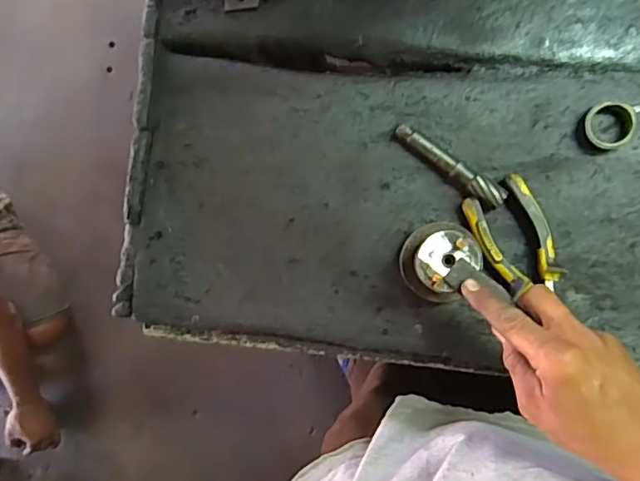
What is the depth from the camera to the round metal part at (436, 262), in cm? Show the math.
Edge pixels: (398, 262), (483, 262)
True size across the view ≈ 7.3 cm
Size in the image = 483 - 398 = 85 px
Focal length ≈ 540 px
Depth = focal length × true size / size in the image = 540 × 7.3 / 85 = 46.4 cm
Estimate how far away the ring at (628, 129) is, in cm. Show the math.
Edge pixels: (582, 124), (636, 124)
True size across the view ≈ 4.8 cm
Size in the image = 636 - 582 = 54 px
Depth = focal length × true size / size in the image = 540 × 4.8 / 54 = 48.0 cm
